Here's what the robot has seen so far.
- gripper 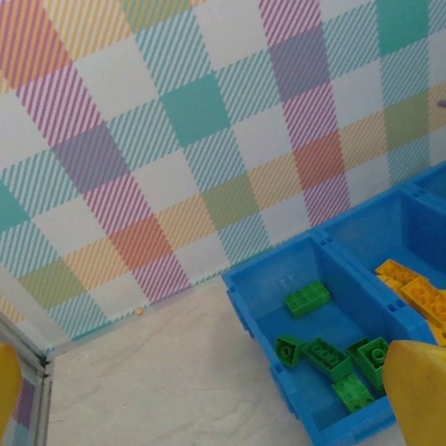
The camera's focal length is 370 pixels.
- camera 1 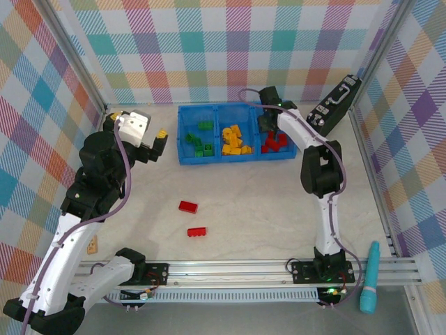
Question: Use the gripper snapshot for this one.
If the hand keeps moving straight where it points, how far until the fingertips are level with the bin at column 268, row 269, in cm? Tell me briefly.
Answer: Estimated 37.8 cm.

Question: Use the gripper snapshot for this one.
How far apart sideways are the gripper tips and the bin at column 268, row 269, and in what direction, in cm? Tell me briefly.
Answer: 10.3 cm to the right, more or less.

